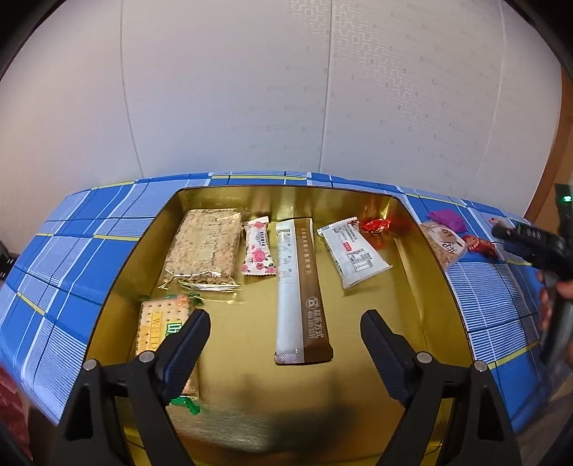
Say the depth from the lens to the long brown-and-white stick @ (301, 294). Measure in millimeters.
Somewhere near 187 mm.
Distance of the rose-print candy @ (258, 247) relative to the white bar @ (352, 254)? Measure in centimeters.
I get 9.6 cm.
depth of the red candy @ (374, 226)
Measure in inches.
9.9 in or so.
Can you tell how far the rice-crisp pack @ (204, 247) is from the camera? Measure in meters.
Somewhere near 0.212 m.
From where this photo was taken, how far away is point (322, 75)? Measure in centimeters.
It's roughly 27.5 cm from the lens.
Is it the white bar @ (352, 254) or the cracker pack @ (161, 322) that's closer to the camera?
The cracker pack is closest.
